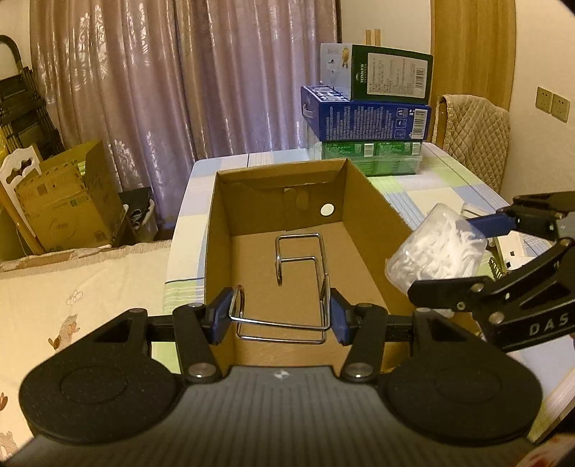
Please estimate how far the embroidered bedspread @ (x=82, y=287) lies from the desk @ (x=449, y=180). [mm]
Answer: That's roughly 1189 mm.
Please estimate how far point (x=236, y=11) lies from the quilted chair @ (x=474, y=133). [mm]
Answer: That's roughly 1287 mm.
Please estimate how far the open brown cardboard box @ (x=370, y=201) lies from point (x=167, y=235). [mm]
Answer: That's roughly 1575 mm.
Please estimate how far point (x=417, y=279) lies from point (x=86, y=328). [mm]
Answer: That's roughly 845 mm.
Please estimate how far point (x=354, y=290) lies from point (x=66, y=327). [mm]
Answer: That's roughly 836 mm.
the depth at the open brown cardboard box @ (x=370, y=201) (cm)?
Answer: I'd estimate 35.7 cm.
